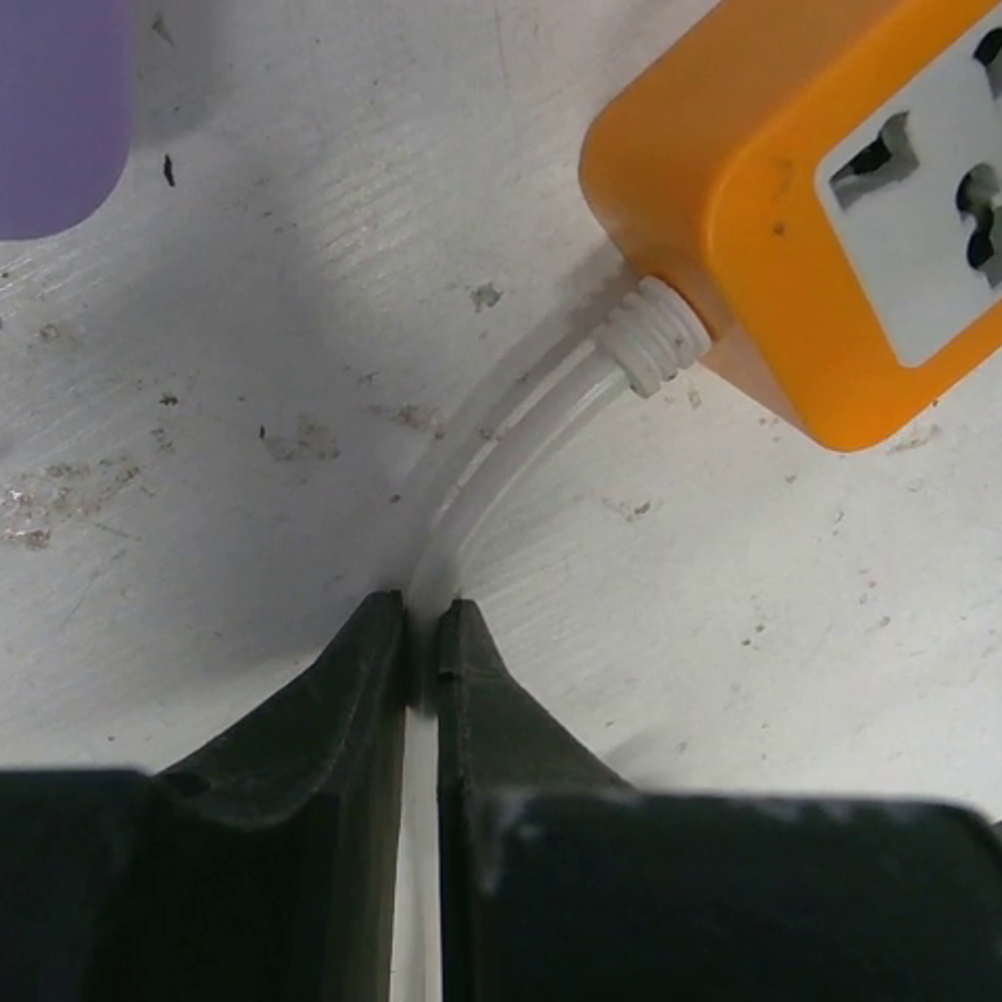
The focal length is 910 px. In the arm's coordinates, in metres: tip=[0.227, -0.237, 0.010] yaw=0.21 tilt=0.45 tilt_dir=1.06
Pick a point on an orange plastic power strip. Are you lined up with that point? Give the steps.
Orange plastic power strip: pixel (871, 209)
Spot straight below the gripper: (420, 602)
Error right in the picture ≈ 0.043 m
Error up in the picture ≈ 0.069 m
Picture right, in the arm's axes = (cos(yaw), sin(yaw)) = (cos(0.21), sin(0.21)) = (0.978, 0.208)
Picture up, in the arm's axes = (-sin(yaw), cos(yaw)) = (-0.208, 0.978)
Move = error right × picture right + error up × picture up = 0.043 × (0.978, 0.208) + 0.069 × (-0.208, 0.978) = (0.028, 0.076) m
New position = tip + move = (0.227, -0.237) + (0.028, 0.076) = (0.255, -0.161) m
Distance to move = √(0.028² + 0.076²) = 0.081 m
Lined up (within 0.02 m)? 0.081 ≥ 0.02, so no
